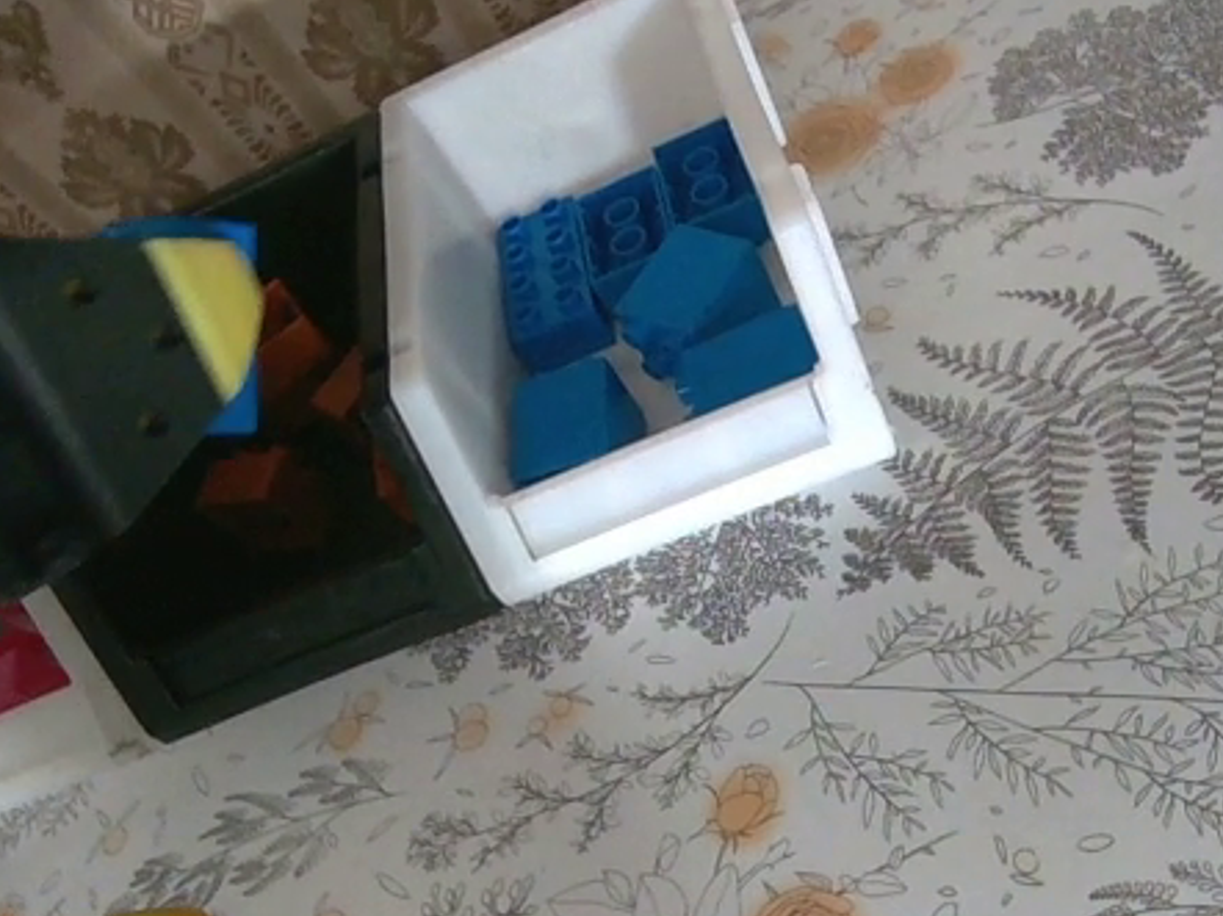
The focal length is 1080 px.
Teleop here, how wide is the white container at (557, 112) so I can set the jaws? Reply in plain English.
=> roughly 0.123 m
